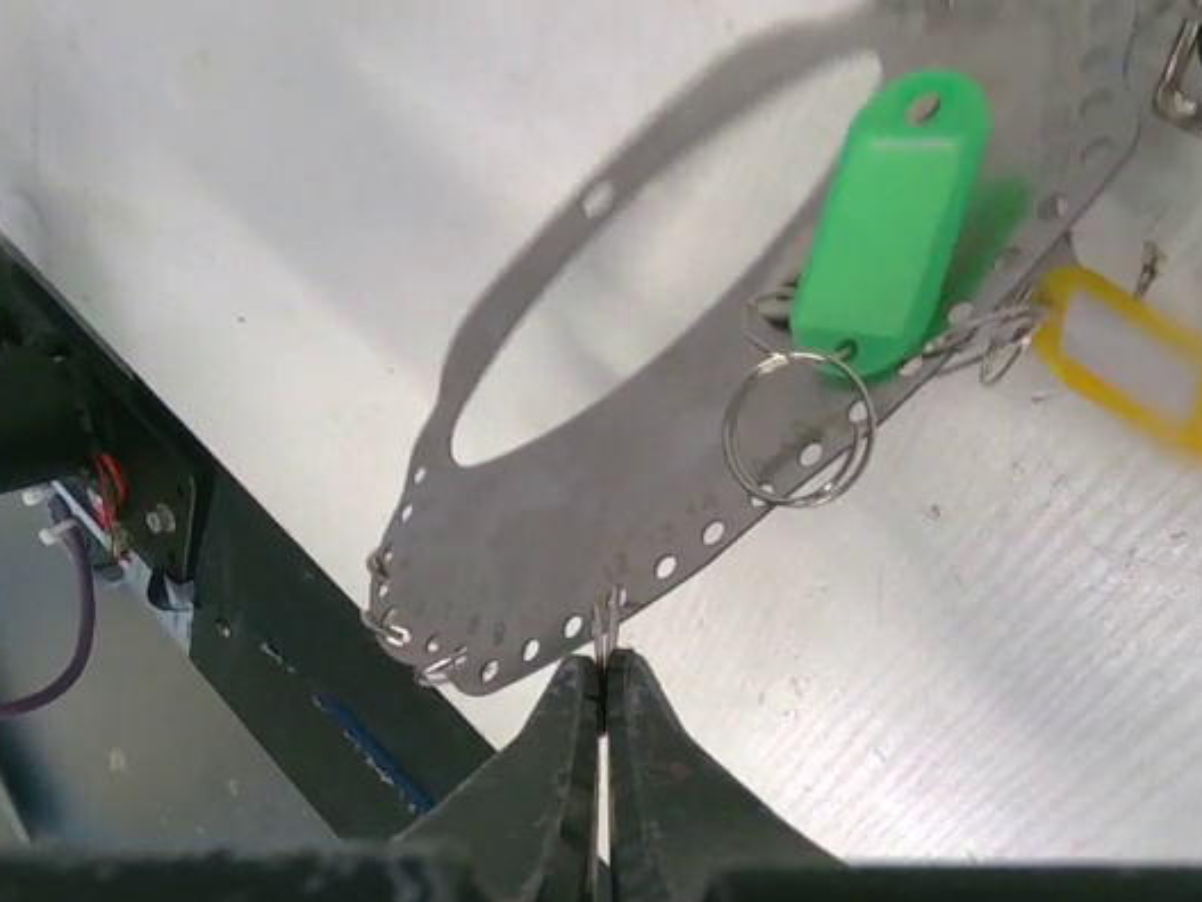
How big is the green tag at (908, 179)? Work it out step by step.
Physical size ≈ 4.1 cm
Opposite edges: (849, 362), (943, 72)
Apparent size = √((943 − 849)² + (362 − 72)²) = 305 px
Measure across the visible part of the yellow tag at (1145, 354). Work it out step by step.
Physical size ≈ 1.9 cm
Opposite edges: (1113, 412), (1166, 317)
Apparent size = √((1166 − 1113)² + (412 − 317)²) = 109 px
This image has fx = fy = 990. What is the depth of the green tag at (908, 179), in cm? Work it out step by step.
Distance = focal length × physical size ÷ apparent size = 990 × 4.1 ÷ 305 = 13.3 cm
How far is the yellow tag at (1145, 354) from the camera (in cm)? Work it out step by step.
Distance = focal length × physical size ÷ apparent size = 990 × 1.9 ÷ 109 = 17.3 cm
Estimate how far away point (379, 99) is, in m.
0.284
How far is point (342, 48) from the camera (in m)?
0.286
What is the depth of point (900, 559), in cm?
22.6
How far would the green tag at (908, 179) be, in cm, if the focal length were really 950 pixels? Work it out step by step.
Distance = focal length × physical size ÷ apparent size = 950 × 4.1 ÷ 305 = 12.8 cm
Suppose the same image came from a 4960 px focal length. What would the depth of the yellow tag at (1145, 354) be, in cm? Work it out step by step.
Distance = focal length × physical size ÷ apparent size = 4960 × 1.9 ÷ 109 = 86.5 cm
